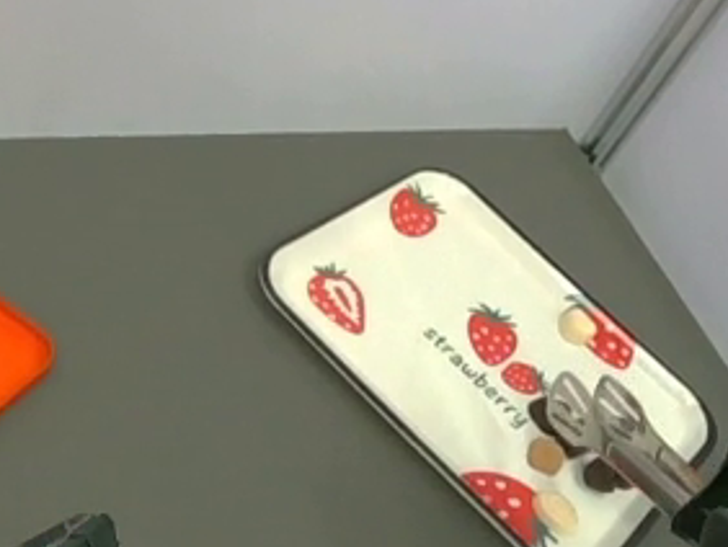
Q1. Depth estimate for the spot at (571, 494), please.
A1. approx. 75.0 centimeters

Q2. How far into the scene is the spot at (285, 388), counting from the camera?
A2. approx. 72.3 centimeters

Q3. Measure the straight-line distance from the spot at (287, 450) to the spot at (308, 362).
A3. approx. 8.1 centimeters

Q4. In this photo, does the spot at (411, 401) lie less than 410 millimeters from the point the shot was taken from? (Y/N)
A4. N

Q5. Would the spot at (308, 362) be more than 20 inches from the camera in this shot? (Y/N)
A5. Y

